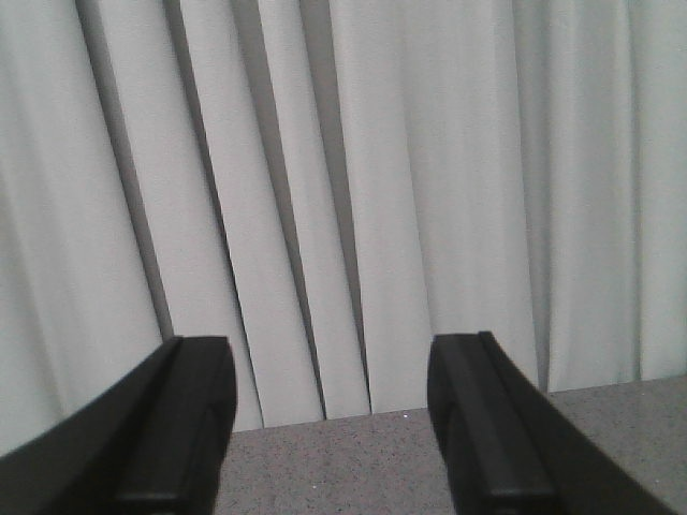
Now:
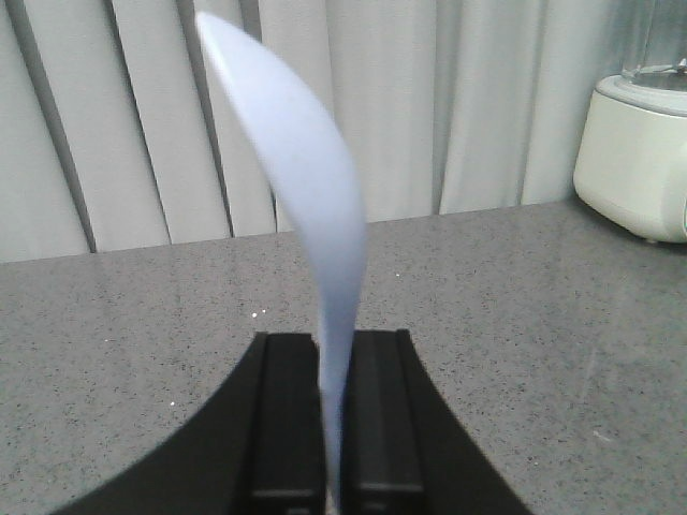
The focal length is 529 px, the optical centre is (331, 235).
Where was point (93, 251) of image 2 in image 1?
hidden
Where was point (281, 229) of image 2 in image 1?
[376, 409]
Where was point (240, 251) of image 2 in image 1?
[335, 438]
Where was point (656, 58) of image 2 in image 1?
out of view
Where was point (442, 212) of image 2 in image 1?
[552, 390]
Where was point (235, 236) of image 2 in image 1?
[329, 418]
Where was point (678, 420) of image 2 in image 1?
out of view
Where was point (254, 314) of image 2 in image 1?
out of view
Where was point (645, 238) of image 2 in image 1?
out of view
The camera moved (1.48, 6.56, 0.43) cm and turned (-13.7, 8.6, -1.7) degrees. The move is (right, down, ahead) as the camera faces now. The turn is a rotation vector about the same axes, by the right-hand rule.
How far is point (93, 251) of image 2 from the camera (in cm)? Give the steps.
Match in image 1: hidden, so can't triangulate
Estimated depth ≈ 69.9 cm
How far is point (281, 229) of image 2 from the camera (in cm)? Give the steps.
Match in image 1: (376, 409)
Lens distortion: small
With the camera's turn undone = (376, 409) rotated by (13.7, -8.6, 1.7) degrees = (293, 276)
Shift in y = 276 − 229 = 47 px
Pixels from centre = 276 − 235 = 41 px
Depth = (focal length × move down − pixels from centre × move ahead) ÷ shift = (529 × 6.56 − 41 × 0.43) ÷ 47 = (3470.24 − 17.63) ÷ 47 = 3452.61 ÷ 47 = 73.5 cm
